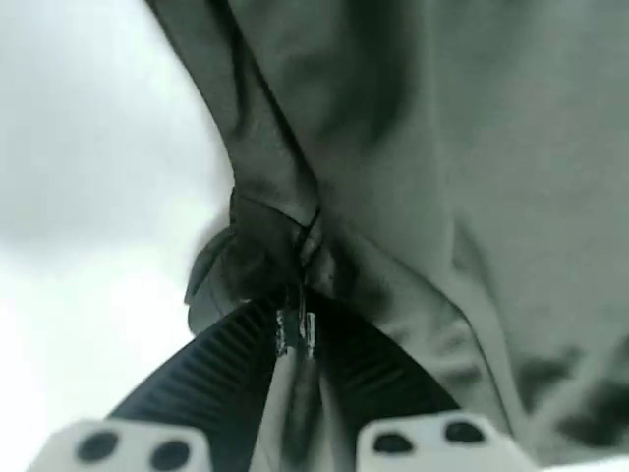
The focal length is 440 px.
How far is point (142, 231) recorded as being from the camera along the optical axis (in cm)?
12.8

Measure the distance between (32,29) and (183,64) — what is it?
0.119ft

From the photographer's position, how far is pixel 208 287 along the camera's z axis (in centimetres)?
13.0

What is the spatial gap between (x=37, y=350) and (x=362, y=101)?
13.1 centimetres

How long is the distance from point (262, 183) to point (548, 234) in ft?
0.268

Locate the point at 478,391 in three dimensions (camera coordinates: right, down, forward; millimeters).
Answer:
(49, 49, 141)

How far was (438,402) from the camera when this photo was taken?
0.086 metres

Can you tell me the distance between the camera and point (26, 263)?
13.2cm

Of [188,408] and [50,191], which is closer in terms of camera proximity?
[188,408]

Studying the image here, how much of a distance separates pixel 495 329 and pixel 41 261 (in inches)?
5.47

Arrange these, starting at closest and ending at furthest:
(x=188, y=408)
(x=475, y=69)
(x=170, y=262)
(x=188, y=408)
(x=475, y=69)
(x=170, y=262)

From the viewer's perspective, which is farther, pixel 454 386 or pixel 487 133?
pixel 454 386

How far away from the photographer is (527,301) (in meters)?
0.134

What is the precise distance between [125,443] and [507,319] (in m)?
0.110

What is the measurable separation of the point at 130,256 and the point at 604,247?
0.138 metres

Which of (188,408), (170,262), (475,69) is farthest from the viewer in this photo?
(170,262)

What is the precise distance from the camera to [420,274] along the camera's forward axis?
0.126 metres

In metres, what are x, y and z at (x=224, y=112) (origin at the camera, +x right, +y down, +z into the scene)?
(-0.025, -0.031, 0.113)

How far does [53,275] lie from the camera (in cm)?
13.4

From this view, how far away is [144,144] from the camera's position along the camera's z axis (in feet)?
0.385

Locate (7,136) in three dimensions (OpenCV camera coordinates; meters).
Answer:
(-0.083, -0.026, 0.117)

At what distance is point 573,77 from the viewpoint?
0.109 metres

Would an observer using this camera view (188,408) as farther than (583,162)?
No
